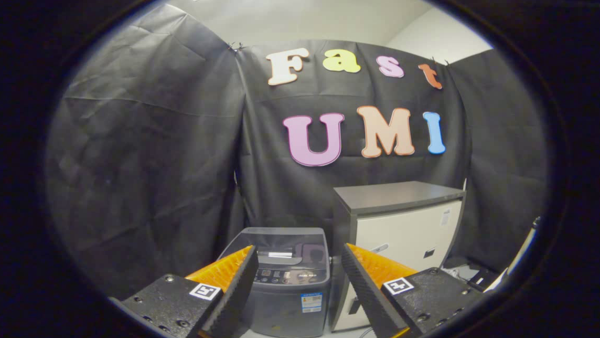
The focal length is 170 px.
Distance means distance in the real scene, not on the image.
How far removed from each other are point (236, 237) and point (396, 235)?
514mm

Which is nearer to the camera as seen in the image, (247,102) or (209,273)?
(209,273)

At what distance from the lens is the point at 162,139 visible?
0.37 metres

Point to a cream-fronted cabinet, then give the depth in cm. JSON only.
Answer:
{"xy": [407, 234], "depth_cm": 28.0}

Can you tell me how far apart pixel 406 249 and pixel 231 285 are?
1.185 ft

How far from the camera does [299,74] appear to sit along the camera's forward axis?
2.418ft

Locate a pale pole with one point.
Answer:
(524, 249)

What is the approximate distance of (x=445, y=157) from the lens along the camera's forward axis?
2.528ft

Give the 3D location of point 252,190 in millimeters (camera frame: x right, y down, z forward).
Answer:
(-211, 108, 730)

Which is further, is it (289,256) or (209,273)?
(289,256)

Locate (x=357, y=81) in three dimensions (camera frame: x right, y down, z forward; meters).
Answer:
(0.297, -0.534, 0.760)

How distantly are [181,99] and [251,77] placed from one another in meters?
0.41

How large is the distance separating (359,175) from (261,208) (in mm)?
480

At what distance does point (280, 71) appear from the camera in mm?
717

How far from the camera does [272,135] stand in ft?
2.42

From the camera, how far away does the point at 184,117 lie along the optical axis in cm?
44.1

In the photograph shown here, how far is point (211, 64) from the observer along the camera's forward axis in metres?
0.51

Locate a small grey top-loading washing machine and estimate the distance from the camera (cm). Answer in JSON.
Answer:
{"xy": [289, 286], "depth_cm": 28.3}

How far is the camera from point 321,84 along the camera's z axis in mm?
750

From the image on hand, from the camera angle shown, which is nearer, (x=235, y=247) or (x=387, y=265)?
(x=387, y=265)
